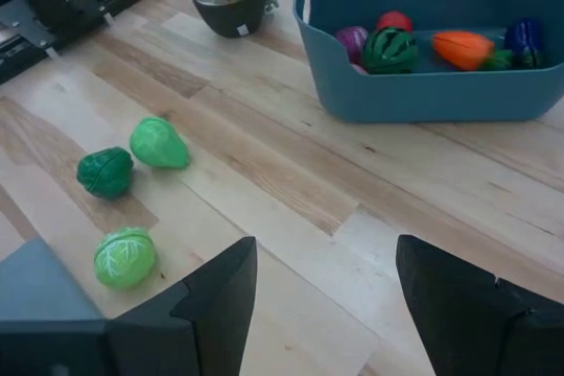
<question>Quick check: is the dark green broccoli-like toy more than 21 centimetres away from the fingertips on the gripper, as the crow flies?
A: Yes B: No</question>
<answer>A</answer>
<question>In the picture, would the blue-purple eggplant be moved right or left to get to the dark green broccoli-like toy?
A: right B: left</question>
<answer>B</answer>
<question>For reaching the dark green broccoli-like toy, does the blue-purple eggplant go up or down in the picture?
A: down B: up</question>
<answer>A</answer>
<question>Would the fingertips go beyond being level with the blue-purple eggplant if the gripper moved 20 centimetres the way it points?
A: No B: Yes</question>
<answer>A</answer>
